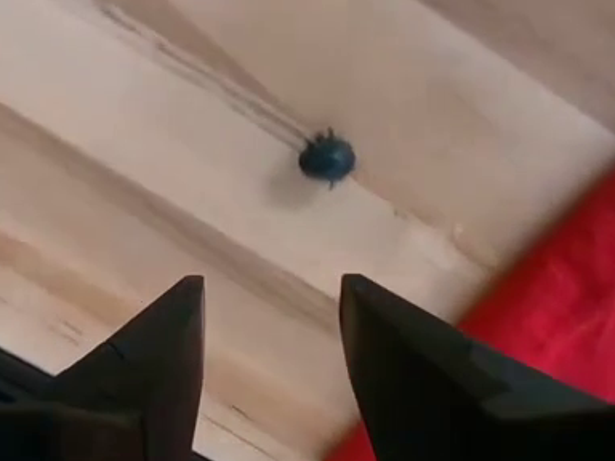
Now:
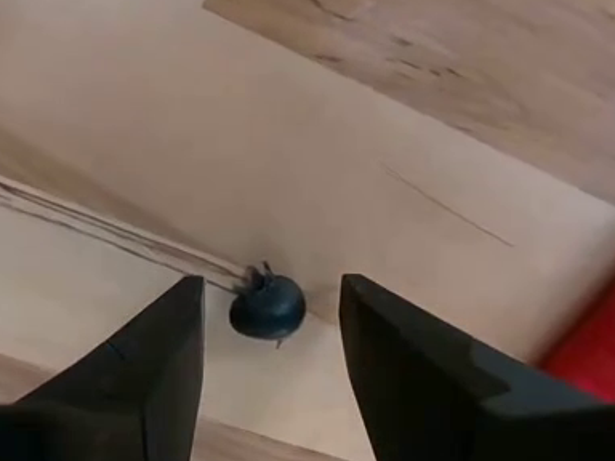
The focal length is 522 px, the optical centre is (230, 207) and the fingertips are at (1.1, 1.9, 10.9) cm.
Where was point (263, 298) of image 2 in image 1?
[326, 145]
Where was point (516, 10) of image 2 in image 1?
out of view
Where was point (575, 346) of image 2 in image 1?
[557, 235]
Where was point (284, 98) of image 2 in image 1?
[362, 4]
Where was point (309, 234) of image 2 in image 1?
[364, 111]
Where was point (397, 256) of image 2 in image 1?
[425, 140]
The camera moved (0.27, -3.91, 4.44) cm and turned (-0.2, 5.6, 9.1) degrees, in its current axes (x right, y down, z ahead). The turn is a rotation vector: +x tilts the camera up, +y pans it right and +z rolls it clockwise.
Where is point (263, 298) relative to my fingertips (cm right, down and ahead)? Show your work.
In image 1: (326, 145)
Lens distortion: small
Without the rotation = (326, 145) rotated by (0.2, -5.6, -9.1) degrees = (263, 134)
Parallax in y = 134 - 298 = -164 px
Pixels from centre = 134 - 207 = -73 px
Depth = (focal length × move down - pixels from centre × move ahead) / parallax = (522 × (-3.91) - (-73) × 4.44) / (-164) = (-2041.02 - (-324.12)) / (-164) = -1716.9 / (-164) = 10.5 cm
Right of the camera = (x - centre x) × depth / focal length = (263 - 230) × 10.5 / 522 = 0.7 cm
Down from the camera = (y - centre y) × depth / focal length = (298 - 207) × 10.5 / 522 = 1.8 cm
Offset = (right, down, depth) - fingertips = (0.7, 1.8, 10.5) - (1.1, 1.9, 10.9) = (-0.4, -0.1, -0.4) cm
If I closed now, would that point be between the fingertips? yes
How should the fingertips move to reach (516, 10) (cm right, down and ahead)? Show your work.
In image 1: out of view, so can't triangulate
Depth ≈ 9.1 cm
Right of the camera = (x - centre x) × depth / focal length = (516 - 230) × 9.1 / 522 = 5.0 cm
Down from the camera = (y - centre y) × depth / focal length = (10 - 207) × 9.1 / 522 = -3.4 cm
Offset = (right, down, depth) - fingertips = (5.0, -3.4, 9.1) - (1.1, 1.9, 10.9) = (3.9, -5.3, -1.8) cm
If I closed now, would that point be between the fingertips? no
